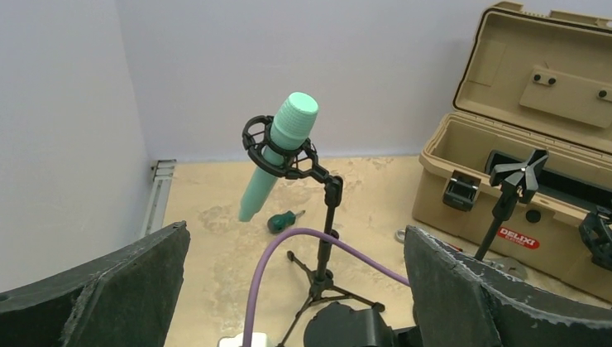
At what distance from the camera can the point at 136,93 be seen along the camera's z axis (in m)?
0.799

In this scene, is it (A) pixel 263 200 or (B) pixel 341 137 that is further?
(B) pixel 341 137

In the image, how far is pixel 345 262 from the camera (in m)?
0.674

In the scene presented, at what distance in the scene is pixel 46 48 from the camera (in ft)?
1.480

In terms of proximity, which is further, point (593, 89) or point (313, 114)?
point (593, 89)

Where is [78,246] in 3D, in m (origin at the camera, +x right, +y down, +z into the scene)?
(-0.325, 0.104, 0.512)

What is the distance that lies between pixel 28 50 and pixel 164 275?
437mm

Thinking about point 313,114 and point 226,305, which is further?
point 226,305

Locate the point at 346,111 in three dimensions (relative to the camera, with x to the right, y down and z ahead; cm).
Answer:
(10.3, -15.8, 90.4)

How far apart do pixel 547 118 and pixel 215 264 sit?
0.759m

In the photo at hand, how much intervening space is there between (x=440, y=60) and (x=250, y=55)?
45.7cm

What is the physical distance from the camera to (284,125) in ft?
1.307

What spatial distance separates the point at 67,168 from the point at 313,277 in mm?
394

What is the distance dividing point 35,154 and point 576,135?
3.125 ft

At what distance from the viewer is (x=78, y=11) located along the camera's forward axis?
539mm

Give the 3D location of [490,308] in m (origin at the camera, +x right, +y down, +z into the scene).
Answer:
(0.040, 0.029, 0.076)

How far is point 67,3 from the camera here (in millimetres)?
506

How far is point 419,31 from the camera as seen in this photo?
2.632ft

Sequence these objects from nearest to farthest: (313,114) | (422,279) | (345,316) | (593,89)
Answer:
(422,279) < (345,316) < (313,114) < (593,89)

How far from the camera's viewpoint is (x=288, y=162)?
42.9cm

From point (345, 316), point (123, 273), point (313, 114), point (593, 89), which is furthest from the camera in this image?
point (593, 89)

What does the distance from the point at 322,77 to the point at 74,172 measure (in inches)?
21.44

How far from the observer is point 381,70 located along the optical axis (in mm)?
850
